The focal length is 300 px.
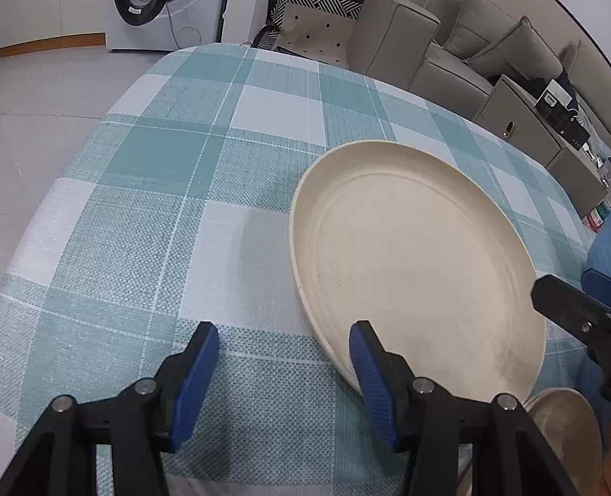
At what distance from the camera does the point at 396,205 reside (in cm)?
20.2

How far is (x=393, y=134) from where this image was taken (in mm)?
272

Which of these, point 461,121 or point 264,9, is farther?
point 264,9

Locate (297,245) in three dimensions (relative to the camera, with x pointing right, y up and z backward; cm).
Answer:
(-0.4, 0.1, -14.6)

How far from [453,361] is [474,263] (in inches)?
3.17

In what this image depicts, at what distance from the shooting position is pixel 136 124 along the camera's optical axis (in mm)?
187

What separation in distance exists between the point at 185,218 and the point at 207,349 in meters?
0.083

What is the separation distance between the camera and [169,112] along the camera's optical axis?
20.3 centimetres

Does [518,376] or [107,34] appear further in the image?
[107,34]

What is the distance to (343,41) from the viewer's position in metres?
1.522

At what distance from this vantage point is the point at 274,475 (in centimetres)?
10.0

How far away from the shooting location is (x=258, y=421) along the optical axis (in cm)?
11.2

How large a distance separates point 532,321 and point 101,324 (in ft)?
0.853

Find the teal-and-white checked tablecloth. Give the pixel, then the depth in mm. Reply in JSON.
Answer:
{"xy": [169, 200], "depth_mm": 160}

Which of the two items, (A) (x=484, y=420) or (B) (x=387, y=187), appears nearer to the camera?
(A) (x=484, y=420)

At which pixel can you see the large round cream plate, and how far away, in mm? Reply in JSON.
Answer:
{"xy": [413, 268], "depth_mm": 180}

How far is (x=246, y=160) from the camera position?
194 mm

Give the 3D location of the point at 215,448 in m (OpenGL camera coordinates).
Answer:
(-0.036, -0.084, -0.100)

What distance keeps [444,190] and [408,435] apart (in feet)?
0.671
